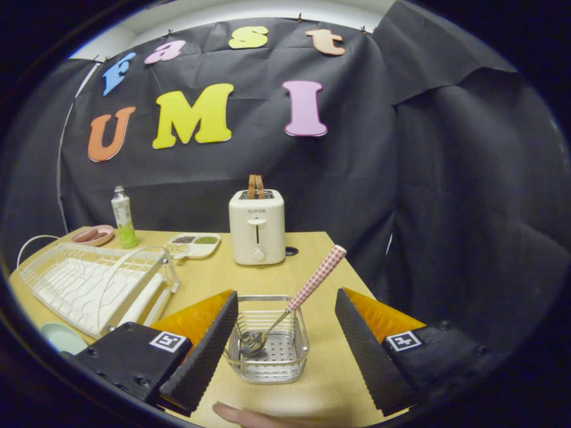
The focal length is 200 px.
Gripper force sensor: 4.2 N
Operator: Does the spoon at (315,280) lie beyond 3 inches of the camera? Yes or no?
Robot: yes
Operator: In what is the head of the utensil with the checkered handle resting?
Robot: It is resting in a metal basket.
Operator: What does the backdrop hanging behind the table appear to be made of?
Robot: Black fabric or similar sheeting
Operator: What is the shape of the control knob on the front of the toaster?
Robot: The control knob is round.
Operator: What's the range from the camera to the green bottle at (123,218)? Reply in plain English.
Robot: Maybe 17.7 inches.
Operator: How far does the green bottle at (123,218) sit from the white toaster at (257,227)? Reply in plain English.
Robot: Close to 17.4 inches.
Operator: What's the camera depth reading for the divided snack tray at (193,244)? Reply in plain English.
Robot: Approximately 20.8 inches.
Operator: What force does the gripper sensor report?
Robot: 4.2 N
